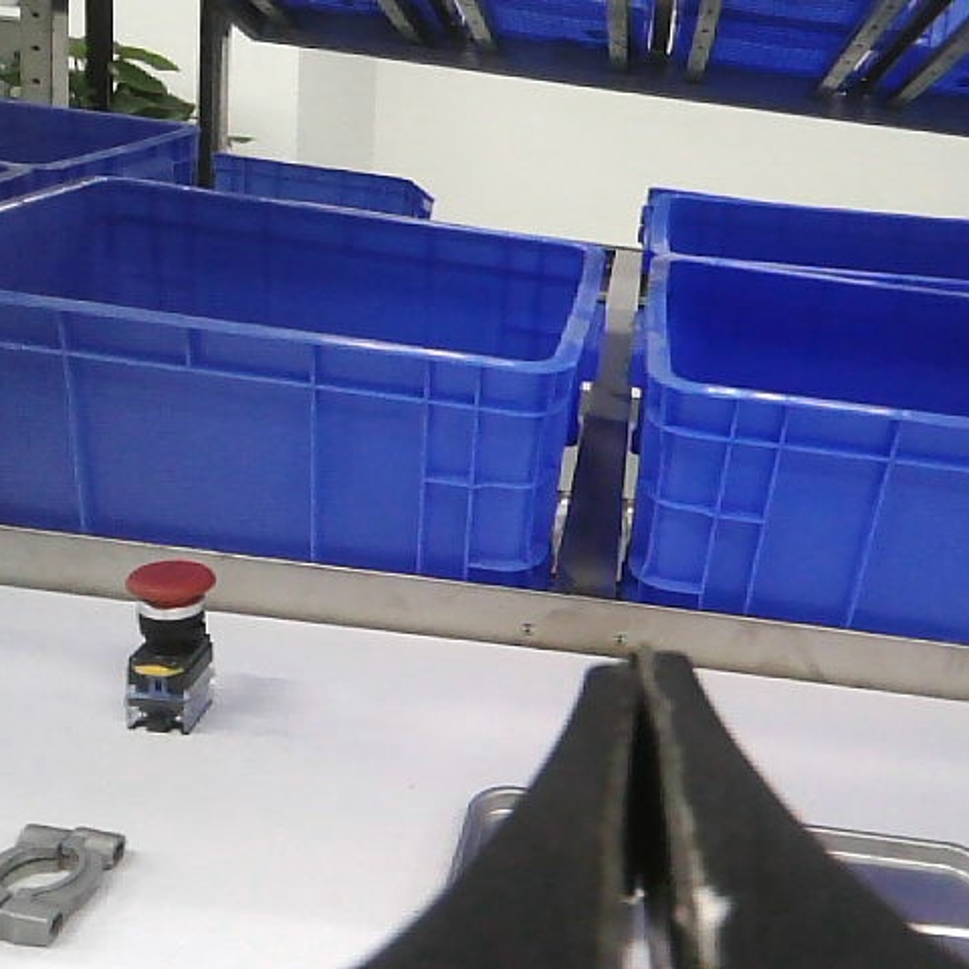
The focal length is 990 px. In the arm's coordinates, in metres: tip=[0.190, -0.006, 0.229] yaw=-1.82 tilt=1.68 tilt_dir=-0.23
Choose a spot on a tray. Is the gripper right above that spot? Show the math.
Tray: at (933, 867)
Going straight down, the gripper lands: below the picture
Offset right in the picture ≈ 0.153 m
Offset up in the picture ≈ 0.284 m
Picture right, in the arm's axes = (cos(yaw), sin(yaw)) = (cos(-1.82), sin(-1.82)) = (-0.247, -0.969)
Picture up, in the arm's axes = (-sin(yaw), cos(yaw)) = (0.969, -0.247)
Move = offset right * picture right + offset up * picture up = 0.153 * (-0.247, -0.969) + 0.284 * (0.969, -0.247) = (0.237, -0.218) m
New position = tip + move = (0.190, -0.006) + (0.237, -0.218) = (0.427, -0.224) m
Length of the move = sqrt(0.237^2 + (-0.218)^2) = 0.322 m
Lined up (within 0.02 m)? 0.322 >= 0.02, so no
